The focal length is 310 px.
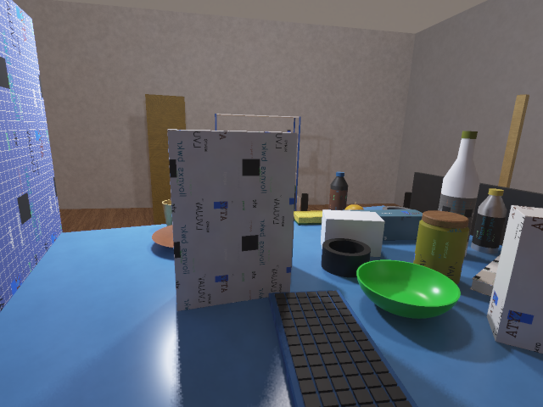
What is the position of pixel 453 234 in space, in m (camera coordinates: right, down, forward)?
(0.339, 0.058, 0.570)

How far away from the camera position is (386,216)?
2.738ft

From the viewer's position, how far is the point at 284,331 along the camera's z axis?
435 mm

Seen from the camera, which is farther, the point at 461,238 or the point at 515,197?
the point at 515,197

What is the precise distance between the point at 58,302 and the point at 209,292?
10.11 inches

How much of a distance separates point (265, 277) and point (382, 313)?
0.672 ft

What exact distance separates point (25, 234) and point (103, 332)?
31.2cm

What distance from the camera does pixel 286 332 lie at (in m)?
0.428

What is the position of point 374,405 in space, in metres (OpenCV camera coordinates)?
(0.108, 0.211, 0.319)

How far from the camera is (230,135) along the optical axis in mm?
459

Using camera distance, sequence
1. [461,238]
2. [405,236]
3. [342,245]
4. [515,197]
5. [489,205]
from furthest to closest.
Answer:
[515,197] → [405,236] → [489,205] → [342,245] → [461,238]

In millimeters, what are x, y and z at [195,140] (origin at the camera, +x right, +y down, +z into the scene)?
(-111, -92, 445)

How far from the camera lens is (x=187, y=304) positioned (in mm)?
502

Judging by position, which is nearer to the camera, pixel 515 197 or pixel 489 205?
pixel 489 205

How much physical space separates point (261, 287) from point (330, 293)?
12.1 centimetres

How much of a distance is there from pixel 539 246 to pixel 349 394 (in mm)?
316

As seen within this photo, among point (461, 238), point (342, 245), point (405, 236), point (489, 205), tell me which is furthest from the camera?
point (405, 236)

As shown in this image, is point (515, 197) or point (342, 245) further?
point (515, 197)

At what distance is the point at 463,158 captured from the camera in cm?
71.1

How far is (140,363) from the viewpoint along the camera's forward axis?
0.389m

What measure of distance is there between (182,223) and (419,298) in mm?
435

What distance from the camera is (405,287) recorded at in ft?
1.903

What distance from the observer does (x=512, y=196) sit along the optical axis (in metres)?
0.944
